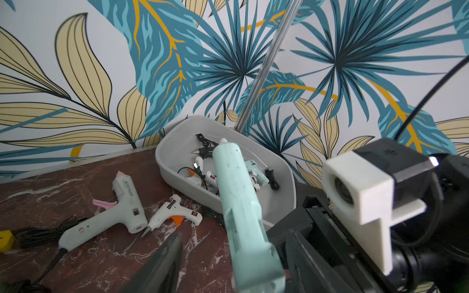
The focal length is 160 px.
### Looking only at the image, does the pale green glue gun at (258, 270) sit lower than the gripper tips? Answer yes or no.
yes

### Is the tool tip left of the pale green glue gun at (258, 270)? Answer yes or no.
yes

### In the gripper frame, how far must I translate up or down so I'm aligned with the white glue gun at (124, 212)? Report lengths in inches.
8.2 in down

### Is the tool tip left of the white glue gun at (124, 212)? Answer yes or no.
no

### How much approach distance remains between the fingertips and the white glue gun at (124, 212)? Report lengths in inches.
8.2 in

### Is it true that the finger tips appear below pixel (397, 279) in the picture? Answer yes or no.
no

